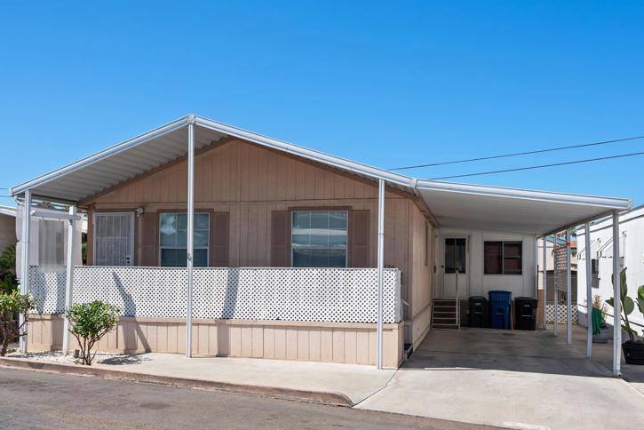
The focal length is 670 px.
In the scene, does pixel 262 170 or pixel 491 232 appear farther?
pixel 491 232

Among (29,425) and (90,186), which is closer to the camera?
(29,425)

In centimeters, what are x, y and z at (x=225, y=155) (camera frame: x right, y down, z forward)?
(-206, -125, 1413)

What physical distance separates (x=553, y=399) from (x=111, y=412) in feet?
19.1

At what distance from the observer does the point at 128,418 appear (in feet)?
24.2

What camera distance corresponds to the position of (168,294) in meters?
12.4

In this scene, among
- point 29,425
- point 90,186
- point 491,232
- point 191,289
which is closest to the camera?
point 29,425

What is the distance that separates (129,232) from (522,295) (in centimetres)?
1245

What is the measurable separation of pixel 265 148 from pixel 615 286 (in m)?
6.95

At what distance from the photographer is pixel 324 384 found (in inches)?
376

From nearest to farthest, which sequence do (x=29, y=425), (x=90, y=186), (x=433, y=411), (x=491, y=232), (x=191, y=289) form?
(x=29, y=425), (x=433, y=411), (x=191, y=289), (x=90, y=186), (x=491, y=232)

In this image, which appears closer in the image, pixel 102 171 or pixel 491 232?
pixel 102 171

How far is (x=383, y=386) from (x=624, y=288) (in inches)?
345

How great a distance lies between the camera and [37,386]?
926 cm

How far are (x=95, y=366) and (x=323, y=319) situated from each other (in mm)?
3943

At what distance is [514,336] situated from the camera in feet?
58.5

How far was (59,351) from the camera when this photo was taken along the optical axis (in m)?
12.6

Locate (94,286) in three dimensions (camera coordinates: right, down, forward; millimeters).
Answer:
(-4422, 1389, 12748)

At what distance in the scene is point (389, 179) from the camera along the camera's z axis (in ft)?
36.2

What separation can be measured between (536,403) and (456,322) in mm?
10985

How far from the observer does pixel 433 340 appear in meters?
16.1

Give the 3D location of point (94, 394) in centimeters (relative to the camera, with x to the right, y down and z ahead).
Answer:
(-306, 242, 877)

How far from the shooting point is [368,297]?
1147cm
